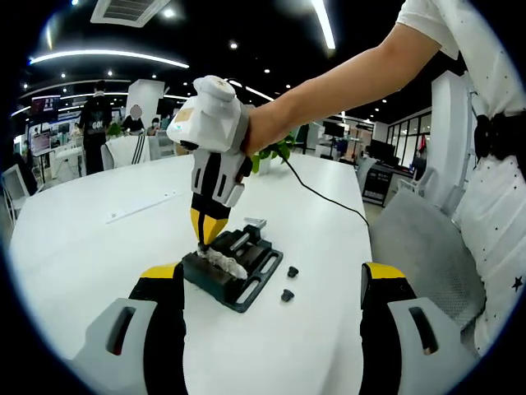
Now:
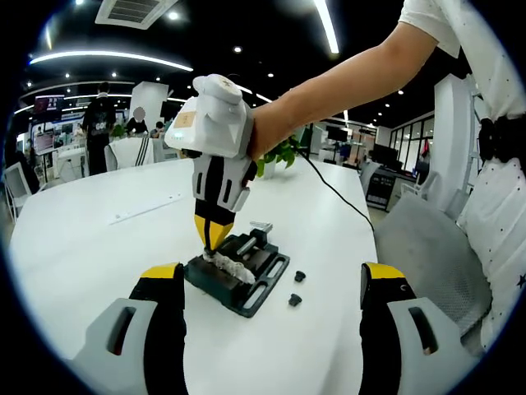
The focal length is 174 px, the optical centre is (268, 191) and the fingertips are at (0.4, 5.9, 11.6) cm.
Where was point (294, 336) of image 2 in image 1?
[287, 332]
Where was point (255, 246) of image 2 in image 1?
[248, 242]
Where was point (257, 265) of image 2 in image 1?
[250, 261]
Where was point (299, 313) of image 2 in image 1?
[292, 309]
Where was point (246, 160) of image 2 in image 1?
[239, 155]
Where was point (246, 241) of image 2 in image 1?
[239, 237]
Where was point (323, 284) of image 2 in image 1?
[317, 280]
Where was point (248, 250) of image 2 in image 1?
[241, 246]
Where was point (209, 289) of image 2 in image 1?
[202, 284]
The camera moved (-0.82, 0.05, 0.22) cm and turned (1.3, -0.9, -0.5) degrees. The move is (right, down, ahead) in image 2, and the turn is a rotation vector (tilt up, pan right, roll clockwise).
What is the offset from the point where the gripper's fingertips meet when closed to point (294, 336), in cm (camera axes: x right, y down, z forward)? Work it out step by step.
In image 1: (287, 332)
Lens distortion: too large to triangulate
Depth by eye: about 16.4 cm
Right of the camera: about 3.3 cm
Down from the camera: about 18.8 cm
From the fingertips = (right, down, depth) - fingertips = (3.3, 18.8, 16.4) - (0.4, 5.9, 11.6) = (2.9, 12.9, 4.8) cm
Between the fingers? no
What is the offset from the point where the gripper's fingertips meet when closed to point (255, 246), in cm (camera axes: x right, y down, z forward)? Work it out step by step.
In image 1: (248, 242)
Lens distortion: small
With the camera's turn undone = (248, 242) rotated by (-1.3, 0.9, 0.5) degrees = (250, 246)
Shift in x = 250 - 255 = -5 px, too small to triangulate
Depth by eye: about 31.0 cm
Right of the camera: about -2.5 cm
Down from the camera: about 10.2 cm
From the fingertips = (right, down, depth) - fingertips = (-2.5, 10.2, 31.0) - (0.4, 5.9, 11.6) = (-2.9, 4.3, 19.4) cm
Between the fingers? no
